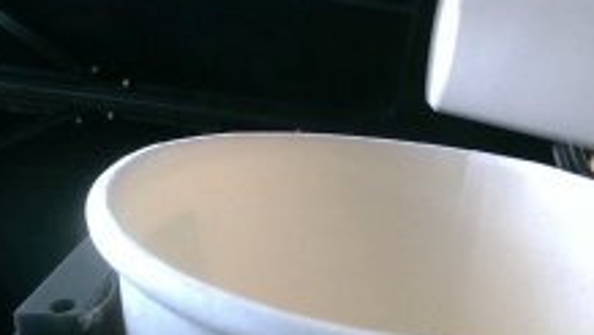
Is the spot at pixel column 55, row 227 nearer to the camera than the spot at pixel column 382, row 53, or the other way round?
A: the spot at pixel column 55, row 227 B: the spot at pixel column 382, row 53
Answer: B
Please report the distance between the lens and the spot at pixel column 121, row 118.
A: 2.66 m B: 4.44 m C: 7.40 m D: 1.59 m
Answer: D
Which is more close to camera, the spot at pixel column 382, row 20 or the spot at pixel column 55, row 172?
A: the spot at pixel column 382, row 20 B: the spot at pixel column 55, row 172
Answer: A
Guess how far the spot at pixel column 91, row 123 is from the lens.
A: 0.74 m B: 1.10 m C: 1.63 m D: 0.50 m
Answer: C
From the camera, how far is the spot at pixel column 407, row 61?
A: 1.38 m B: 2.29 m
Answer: A
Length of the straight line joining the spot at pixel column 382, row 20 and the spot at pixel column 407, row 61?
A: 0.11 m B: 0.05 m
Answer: A
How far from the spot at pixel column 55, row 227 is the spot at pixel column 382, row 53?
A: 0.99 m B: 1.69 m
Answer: A
